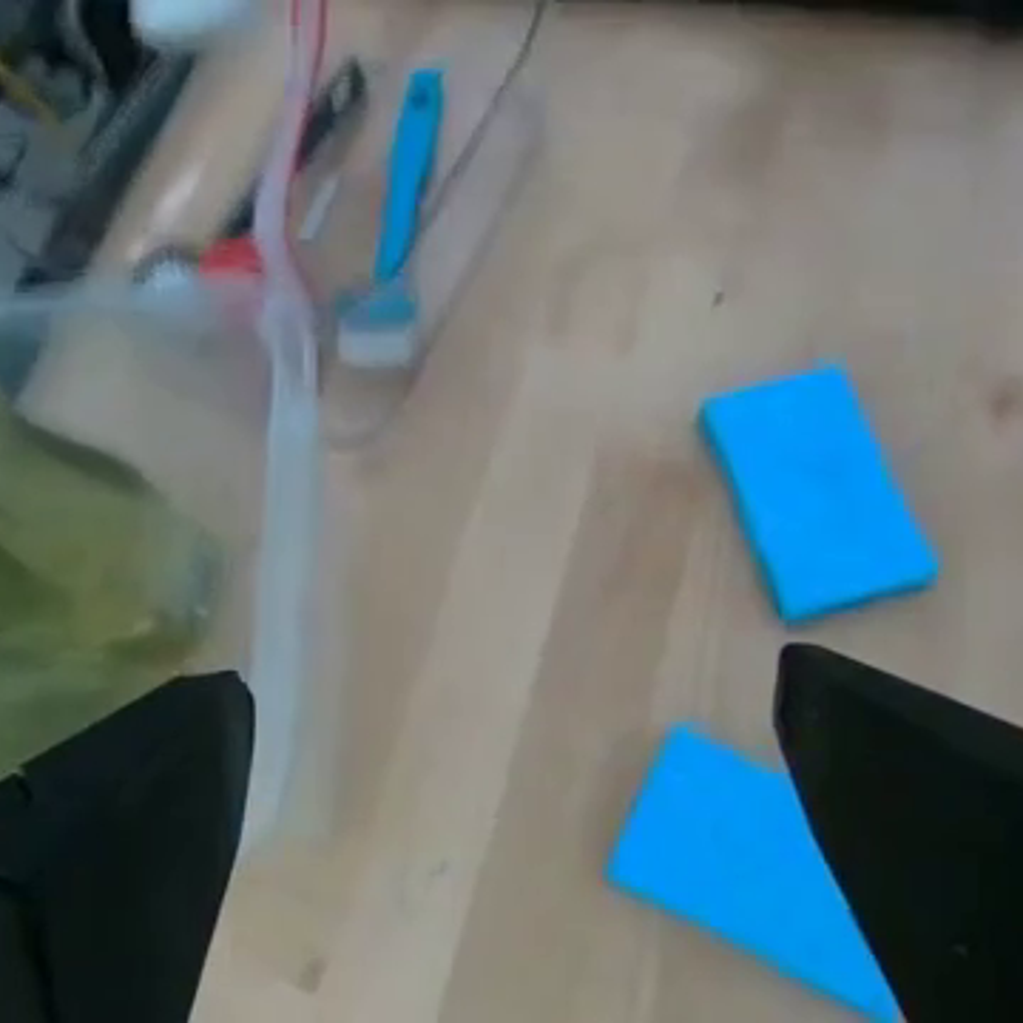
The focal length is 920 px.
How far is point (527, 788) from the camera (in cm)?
36.6
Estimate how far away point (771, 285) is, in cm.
43.6
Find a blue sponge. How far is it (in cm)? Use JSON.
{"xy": [834, 535], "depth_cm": 36.9}
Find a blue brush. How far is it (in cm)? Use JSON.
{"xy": [379, 314], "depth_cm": 43.0}
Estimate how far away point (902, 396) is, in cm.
40.4
